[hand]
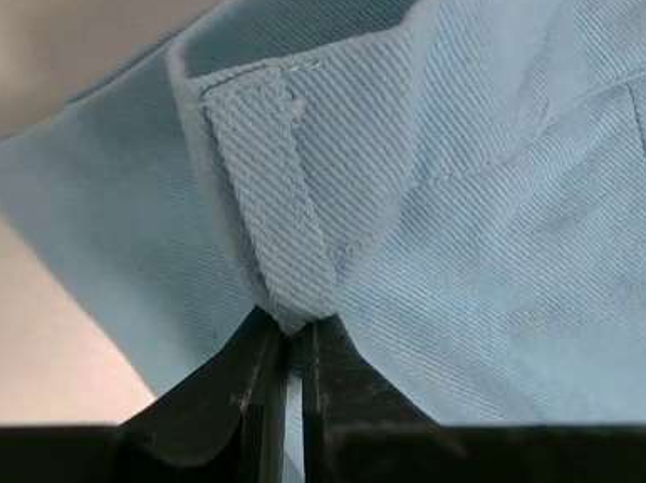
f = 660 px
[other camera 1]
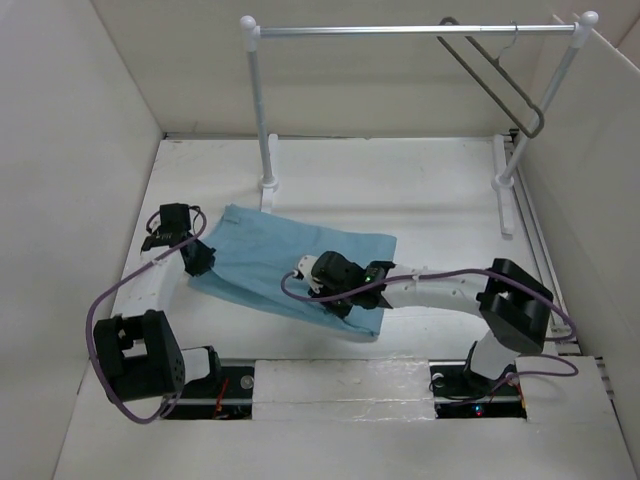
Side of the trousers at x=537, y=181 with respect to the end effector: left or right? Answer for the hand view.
right
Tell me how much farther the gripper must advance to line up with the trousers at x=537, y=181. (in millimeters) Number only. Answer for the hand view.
54
